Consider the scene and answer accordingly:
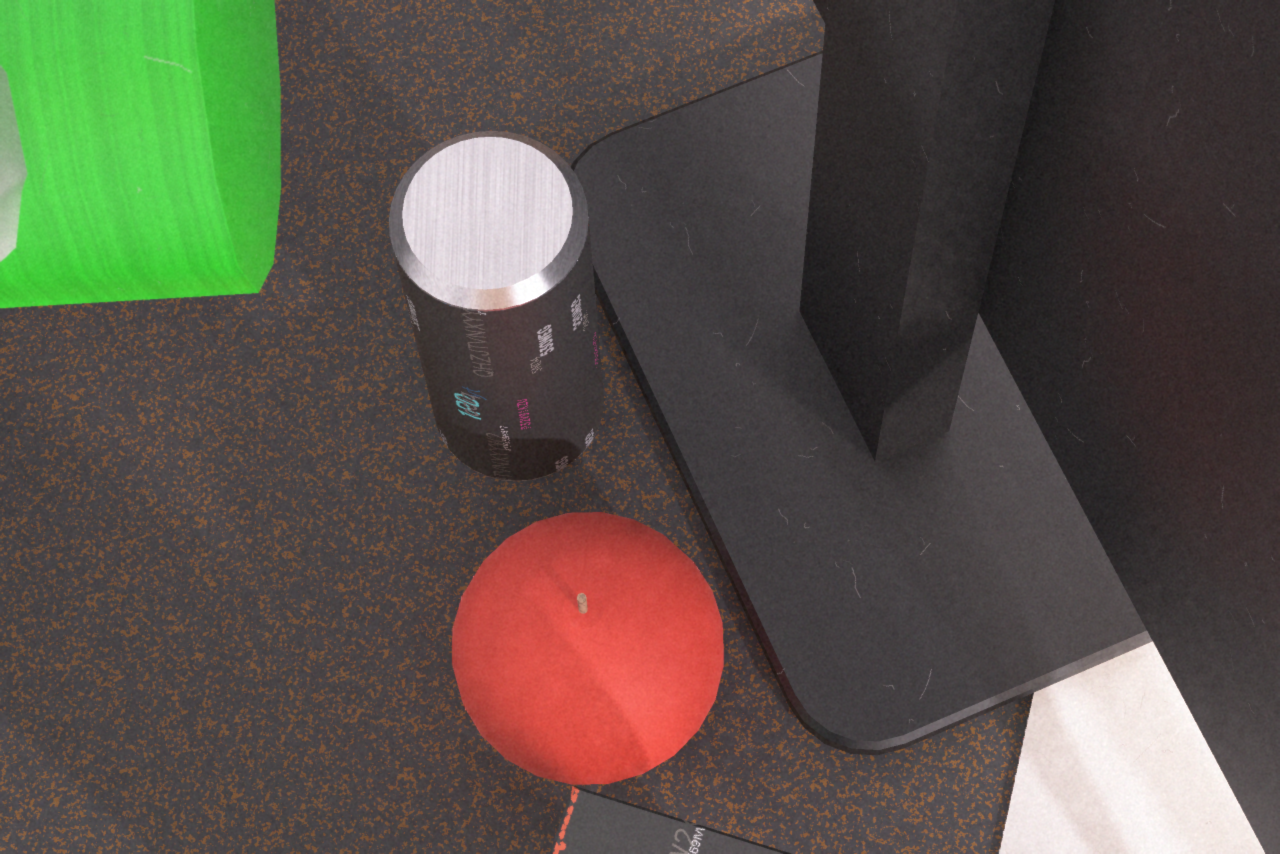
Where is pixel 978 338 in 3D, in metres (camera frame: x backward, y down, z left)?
(-0.794, -0.027, -0.105)

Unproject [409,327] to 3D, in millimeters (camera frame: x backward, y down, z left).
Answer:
(-813, -31, 73)

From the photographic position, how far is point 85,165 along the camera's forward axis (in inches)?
14.96

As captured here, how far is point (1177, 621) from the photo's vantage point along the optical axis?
0.65 meters

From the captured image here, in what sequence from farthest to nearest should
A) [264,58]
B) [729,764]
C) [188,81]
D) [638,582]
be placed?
[729,764], [638,582], [264,58], [188,81]

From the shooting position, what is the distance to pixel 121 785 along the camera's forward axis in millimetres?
759

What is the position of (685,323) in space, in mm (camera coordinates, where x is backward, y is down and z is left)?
(-797, -32, -14)

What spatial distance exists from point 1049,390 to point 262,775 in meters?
0.26

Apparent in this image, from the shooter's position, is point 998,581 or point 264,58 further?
point 998,581

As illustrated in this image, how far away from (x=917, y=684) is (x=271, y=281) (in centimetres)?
24.3

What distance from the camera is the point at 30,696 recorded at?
76.9cm

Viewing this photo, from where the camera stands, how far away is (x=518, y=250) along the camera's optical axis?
673 millimetres

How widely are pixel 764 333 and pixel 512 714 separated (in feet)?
0.52

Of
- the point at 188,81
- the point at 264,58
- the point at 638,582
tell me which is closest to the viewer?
the point at 188,81

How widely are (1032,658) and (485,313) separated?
201mm

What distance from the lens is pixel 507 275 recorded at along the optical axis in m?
0.67

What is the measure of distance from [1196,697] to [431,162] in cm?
24.3

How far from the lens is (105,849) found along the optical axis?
0.75 m

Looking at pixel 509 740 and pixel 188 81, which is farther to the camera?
pixel 509 740

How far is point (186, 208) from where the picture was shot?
387 mm

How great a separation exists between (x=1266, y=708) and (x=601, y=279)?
0.914 feet

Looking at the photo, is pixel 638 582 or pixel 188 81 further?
pixel 638 582

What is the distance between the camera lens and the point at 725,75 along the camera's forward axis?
33.25 inches
